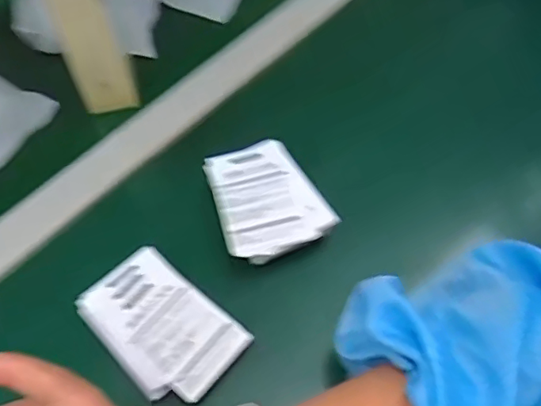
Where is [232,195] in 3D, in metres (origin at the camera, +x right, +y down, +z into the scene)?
(-0.028, -0.006, 0.423)

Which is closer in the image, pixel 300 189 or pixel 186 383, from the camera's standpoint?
pixel 186 383

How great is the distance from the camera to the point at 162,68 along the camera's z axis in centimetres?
55.7

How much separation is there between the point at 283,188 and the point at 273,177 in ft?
0.039

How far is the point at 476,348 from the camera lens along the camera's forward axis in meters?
0.290

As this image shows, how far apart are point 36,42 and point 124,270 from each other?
0.848ft

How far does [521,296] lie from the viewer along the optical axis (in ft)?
1.023

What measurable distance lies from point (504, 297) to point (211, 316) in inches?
7.14

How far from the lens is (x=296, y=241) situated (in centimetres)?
40.0

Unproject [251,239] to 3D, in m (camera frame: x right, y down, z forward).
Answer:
(-0.013, 0.025, 0.402)

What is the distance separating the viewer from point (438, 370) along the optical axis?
26.4cm

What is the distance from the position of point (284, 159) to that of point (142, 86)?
0.192 meters

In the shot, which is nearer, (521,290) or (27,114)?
(521,290)

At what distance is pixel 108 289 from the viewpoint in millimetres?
394

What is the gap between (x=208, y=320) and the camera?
14.89 inches

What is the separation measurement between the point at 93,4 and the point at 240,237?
228mm

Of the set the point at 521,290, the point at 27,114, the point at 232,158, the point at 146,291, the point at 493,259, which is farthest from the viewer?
the point at 27,114

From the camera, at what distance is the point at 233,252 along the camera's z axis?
396mm

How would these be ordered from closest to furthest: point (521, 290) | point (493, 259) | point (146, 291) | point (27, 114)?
1. point (521, 290)
2. point (493, 259)
3. point (146, 291)
4. point (27, 114)

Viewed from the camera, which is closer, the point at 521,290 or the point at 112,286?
the point at 521,290

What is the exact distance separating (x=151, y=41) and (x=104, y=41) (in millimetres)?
74

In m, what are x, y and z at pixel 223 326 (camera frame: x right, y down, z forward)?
(-0.031, 0.081, 0.377)

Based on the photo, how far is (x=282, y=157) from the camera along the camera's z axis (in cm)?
43.5
